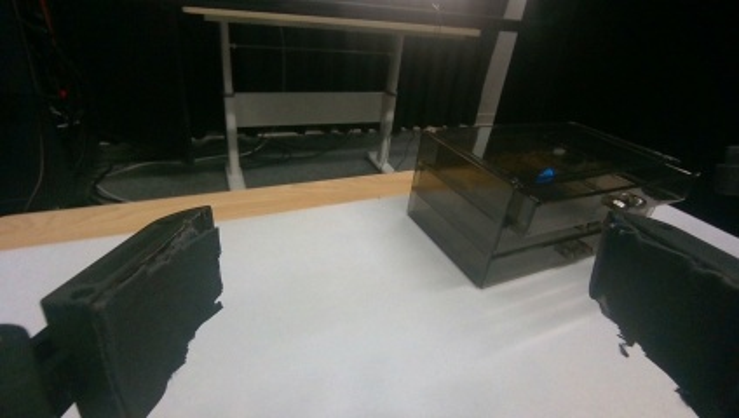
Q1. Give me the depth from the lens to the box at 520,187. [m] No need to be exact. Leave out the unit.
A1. 0.29

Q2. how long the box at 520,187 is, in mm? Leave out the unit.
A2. 273

